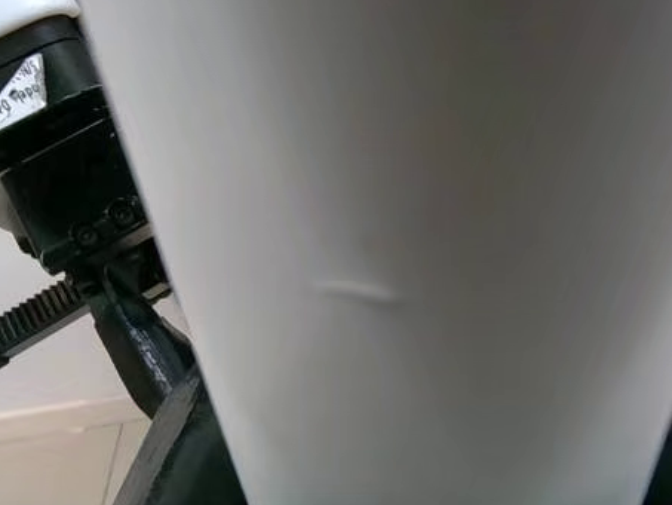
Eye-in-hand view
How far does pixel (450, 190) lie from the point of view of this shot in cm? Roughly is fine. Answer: Approx. 5 cm.
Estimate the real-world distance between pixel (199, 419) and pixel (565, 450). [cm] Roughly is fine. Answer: Approx. 4 cm.
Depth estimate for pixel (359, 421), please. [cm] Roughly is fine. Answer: Approx. 6 cm.
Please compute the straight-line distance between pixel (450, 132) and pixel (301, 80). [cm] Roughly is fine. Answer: Approx. 1 cm.
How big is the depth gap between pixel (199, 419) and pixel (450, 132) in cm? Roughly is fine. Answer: Approx. 3 cm.
